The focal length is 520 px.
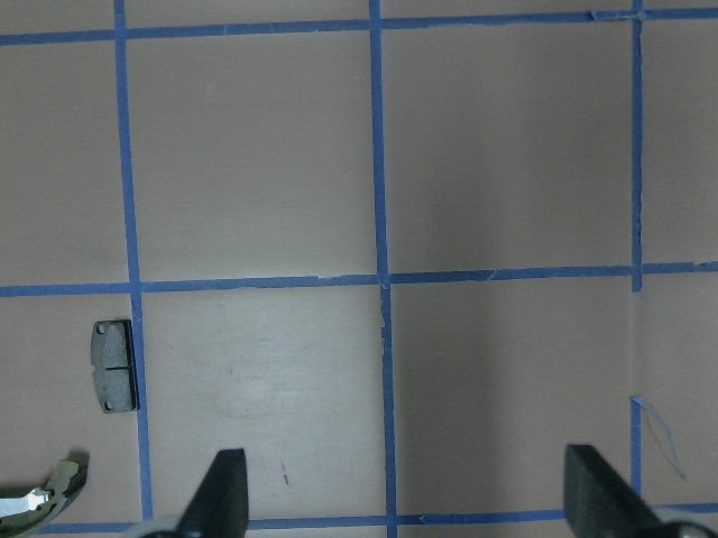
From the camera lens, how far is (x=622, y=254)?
0.498 m

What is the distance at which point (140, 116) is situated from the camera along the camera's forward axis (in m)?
0.491

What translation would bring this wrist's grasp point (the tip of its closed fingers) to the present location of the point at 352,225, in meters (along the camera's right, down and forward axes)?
(-0.021, -0.101, 0.337)

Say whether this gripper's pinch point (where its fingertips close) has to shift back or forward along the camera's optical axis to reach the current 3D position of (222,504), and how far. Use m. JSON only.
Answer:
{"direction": "back", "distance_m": 0.039}

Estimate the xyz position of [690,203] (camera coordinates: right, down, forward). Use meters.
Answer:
(0.313, -0.065, 0.494)

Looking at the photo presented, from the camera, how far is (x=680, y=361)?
0.504 metres

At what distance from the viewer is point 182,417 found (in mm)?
510

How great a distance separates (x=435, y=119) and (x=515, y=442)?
32.2cm

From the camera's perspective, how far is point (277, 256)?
19.66 inches

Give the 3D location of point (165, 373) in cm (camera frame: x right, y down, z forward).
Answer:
(-19.1, 10.0, 50.7)

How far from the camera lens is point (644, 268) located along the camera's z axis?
0.498 m

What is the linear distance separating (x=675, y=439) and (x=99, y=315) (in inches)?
22.65

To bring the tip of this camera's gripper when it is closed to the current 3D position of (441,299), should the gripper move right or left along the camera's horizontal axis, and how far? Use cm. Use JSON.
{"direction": "right", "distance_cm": 6.4}

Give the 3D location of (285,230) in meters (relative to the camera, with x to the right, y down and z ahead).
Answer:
(-0.073, -0.039, 0.498)

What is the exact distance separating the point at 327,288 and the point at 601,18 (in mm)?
361

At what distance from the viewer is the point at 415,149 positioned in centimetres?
49.3

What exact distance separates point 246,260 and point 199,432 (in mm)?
176

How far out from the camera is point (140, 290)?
50.2 centimetres

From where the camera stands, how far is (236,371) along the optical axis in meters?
0.507

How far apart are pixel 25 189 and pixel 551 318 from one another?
20.46 inches

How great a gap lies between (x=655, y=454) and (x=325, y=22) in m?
0.524

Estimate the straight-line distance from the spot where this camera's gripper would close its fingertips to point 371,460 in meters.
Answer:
0.374
